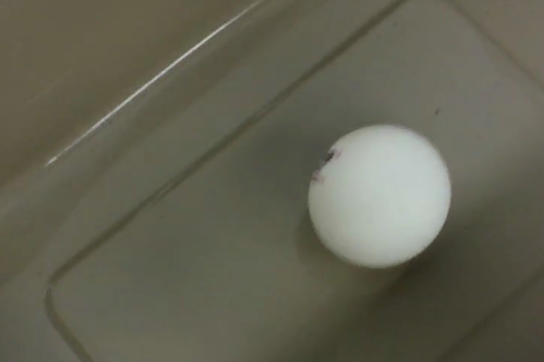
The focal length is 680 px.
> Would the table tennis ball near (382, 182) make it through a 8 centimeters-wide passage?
yes
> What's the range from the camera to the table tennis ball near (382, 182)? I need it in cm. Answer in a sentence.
Its depth is about 19.0 centimeters.
